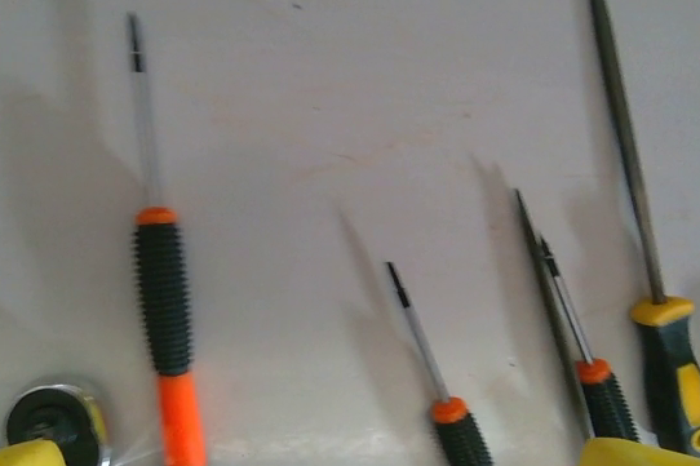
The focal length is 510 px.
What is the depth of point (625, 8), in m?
0.15
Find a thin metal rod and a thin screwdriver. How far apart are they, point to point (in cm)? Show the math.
Thin metal rod: at (602, 30), depth ≈ 15.4 cm
Thin screwdriver: at (468, 456), depth ≈ 16.3 cm
Difference in the image plane ≈ 13.9 cm
Depth difference = 16.3 - 15.4 = 0.9 cm
Straight-line distance = √(difference in the image plane² + depth difference²) = √(13.9² + 0.9²) = 13.9 cm
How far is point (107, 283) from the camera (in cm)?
14.4
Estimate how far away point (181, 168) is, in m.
0.14
